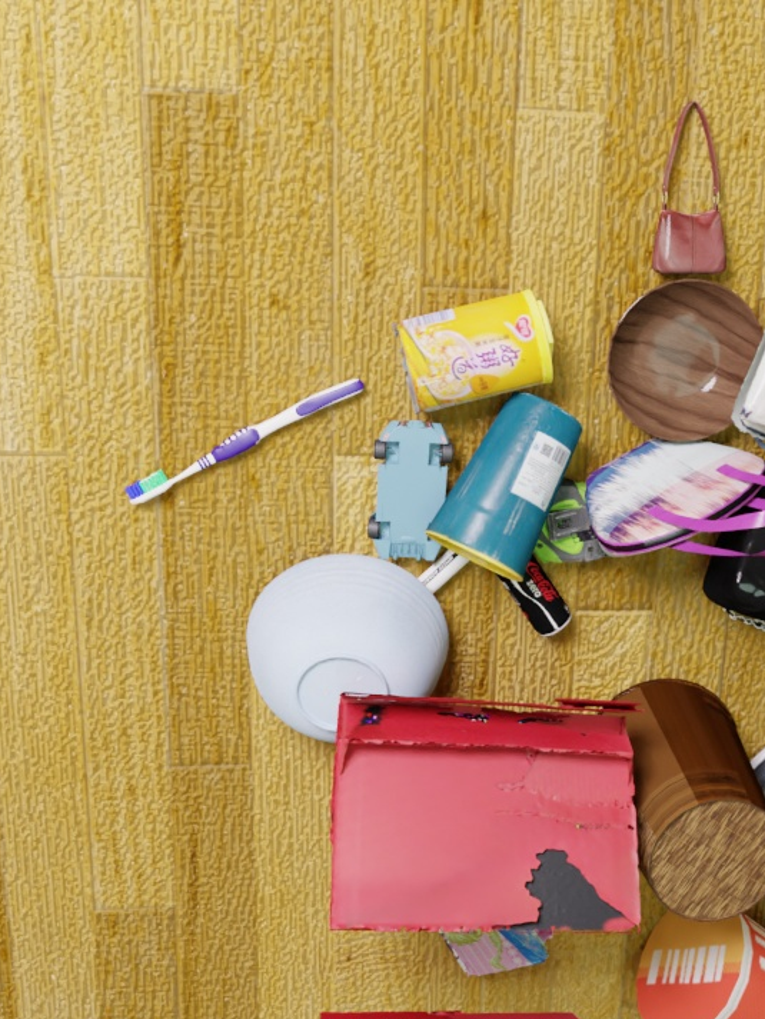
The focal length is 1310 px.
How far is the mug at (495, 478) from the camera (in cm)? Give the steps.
Edge pixels: (562, 409), (468, 559)
True size parallel to the image plane: about 12.8 cm
Size in pixels = sqrt((562 - 468)^2 + (559 - 409)^2) = 177 px
Depth = focal length * true size / size in pixels = 1310 * 12.8 / 177 = 94.7 cm
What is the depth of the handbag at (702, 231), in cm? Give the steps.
Edge pixels: (689, 102), (688, 274)
True size parallel to the image plane: about 12.4 cm
Size in pixels = sqrt((689 - 688)^2 + (274 - 102)^2) = 172 px
Depth = focal length * true size / size in pixels = 1310 * 12.4 / 172 = 94.4 cm
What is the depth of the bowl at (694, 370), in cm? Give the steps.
Edge pixels: (683, 279), (683, 442)
True size parallel to the image plane: about 12.0 cm
Size in pixels = 442 - 279 = 163 px
Depth = focal length * true size / size in pixels = 1310 * 12.0 / 163 = 96.4 cm
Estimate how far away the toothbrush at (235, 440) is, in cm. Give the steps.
Edge pixels: (128, 498), (362, 381)
True size parallel to the image plane: about 18.7 cm
Size in pixels = sqrt((362 - 128)^2 + (498 - 381)^2) = 262 px
Depth = focal length * true size / size in pixels = 1310 * 18.7 / 262 = 93.5 cm
